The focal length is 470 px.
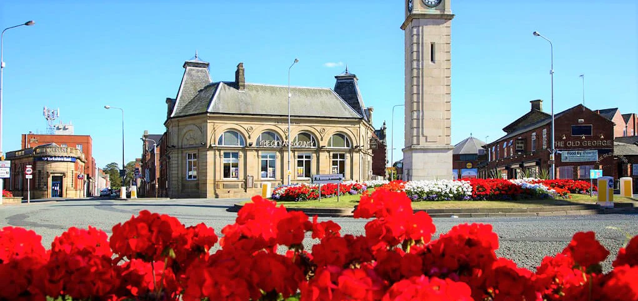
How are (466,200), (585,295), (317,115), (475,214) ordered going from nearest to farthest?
(585,295) → (475,214) → (466,200) → (317,115)

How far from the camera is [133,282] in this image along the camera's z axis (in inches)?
109

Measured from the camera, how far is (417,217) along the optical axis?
290 cm

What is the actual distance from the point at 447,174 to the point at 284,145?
2531 centimetres

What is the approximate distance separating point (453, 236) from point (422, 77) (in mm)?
20806

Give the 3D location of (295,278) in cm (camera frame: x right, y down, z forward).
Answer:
(-11, 64, 235)

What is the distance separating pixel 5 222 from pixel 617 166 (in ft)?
164

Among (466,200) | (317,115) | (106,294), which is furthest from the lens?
(317,115)

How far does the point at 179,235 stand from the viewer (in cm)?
292

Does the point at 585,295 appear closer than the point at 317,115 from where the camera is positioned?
Yes

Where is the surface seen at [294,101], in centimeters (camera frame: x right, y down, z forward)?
(-253, -510, 4916)

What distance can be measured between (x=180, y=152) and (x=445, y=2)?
103 ft

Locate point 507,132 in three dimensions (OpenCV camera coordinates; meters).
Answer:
(28.90, -2.82, 72.44)

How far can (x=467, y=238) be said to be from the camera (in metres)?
2.73

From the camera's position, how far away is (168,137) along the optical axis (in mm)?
50219

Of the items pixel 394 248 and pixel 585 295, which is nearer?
pixel 585 295

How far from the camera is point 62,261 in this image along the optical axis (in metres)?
2.65

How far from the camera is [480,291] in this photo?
241cm

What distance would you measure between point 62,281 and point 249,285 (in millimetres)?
1098

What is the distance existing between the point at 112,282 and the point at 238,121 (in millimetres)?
43318

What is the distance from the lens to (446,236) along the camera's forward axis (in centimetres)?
284

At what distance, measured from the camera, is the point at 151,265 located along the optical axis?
2.78m

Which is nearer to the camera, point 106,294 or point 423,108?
point 106,294
